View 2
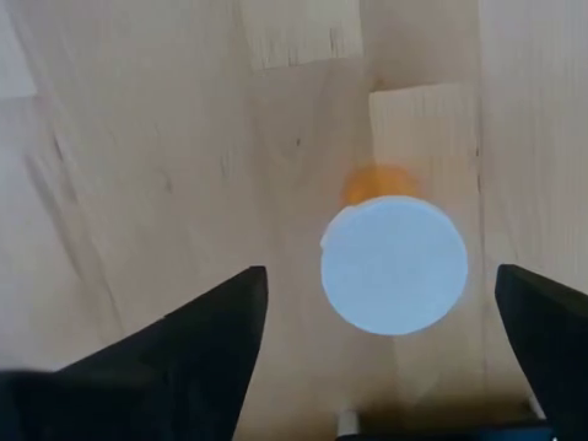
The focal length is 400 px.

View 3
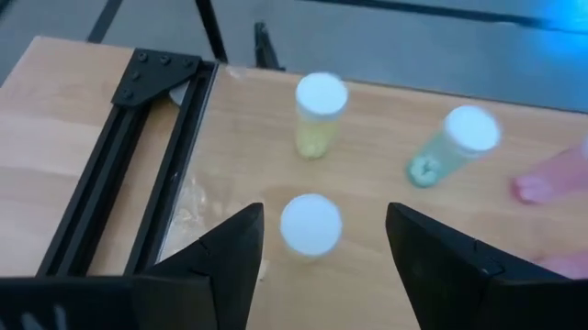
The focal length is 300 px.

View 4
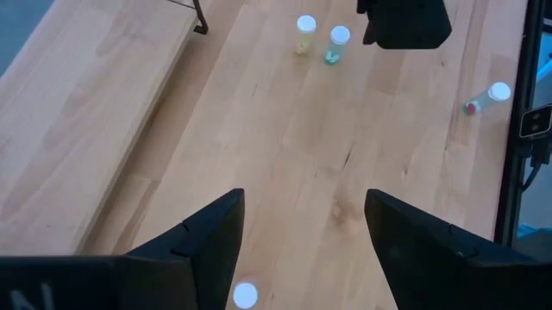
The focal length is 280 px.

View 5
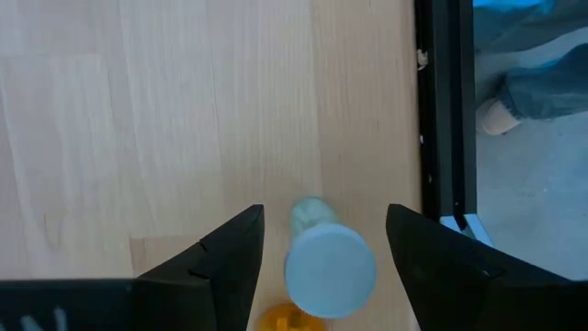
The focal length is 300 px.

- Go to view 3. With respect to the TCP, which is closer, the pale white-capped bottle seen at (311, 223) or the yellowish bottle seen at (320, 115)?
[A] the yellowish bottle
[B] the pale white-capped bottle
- B
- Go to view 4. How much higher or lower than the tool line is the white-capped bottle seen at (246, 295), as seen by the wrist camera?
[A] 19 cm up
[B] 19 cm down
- B
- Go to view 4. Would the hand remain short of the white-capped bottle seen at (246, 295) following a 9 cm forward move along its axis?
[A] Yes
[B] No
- A
